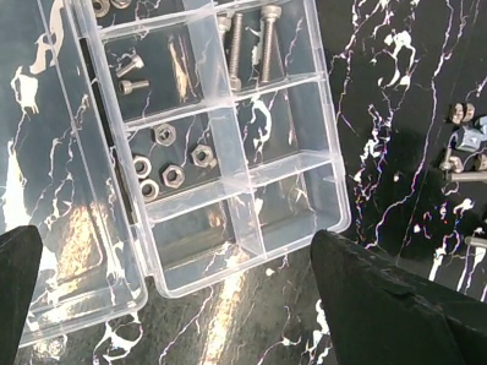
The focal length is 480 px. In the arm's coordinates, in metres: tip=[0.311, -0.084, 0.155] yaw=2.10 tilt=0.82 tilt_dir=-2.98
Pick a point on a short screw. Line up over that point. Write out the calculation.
Short screw: pixel (135, 64)
Where the gripper would land: (89, 185)
Gap right in the image ~ 0.026 m
Gap up in the image ~ 0.072 m
Image right, in the arm's axes = (cos(yaw), sin(yaw)) = (cos(2.10), sin(2.10)) = (-0.505, 0.863)
Image up, in the arm's axes = (-sin(yaw), cos(yaw)) = (-0.863, -0.505)
Move = gap right * image right + gap up * image up = 0.026 * (-0.505, 0.863) + 0.072 * (-0.863, -0.505) = (-0.075, -0.014) m
Target = tip + move = (0.311, -0.084) + (-0.075, -0.014) = (0.236, -0.098) m
Distance to move = sqrt((-0.075)**2 + (-0.014)**2) = 0.076 m
Lined up before moving (within 0.02 m)? 0.076 >= 0.02, so no
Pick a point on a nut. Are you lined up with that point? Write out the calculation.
Nut: pixel (173, 175)
Where the gripper would land: (89, 185)
Gap right in the image ~ 0.052 m
Gap up in the image ~ 0.006 m
Image right, in the arm's axes = (cos(yaw), sin(yaw)) = (cos(2.10), sin(2.10)) = (-0.505, 0.863)
Image up, in the arm's axes = (-sin(yaw), cos(yaw)) = (-0.863, -0.505)
Move = gap right * image right + gap up * image up = 0.052 * (-0.505, 0.863) + 0.006 * (-0.863, -0.505) = (-0.031, 0.042) m
Target = tip + move = (0.311, -0.084) + (-0.031, 0.042) = (0.280, -0.042) m
Distance to move = sqrt((-0.031)**2 + 0.042**2) = 0.052 m
Lined up (within 0.02 m)? 0.052 >= 0.02, so no
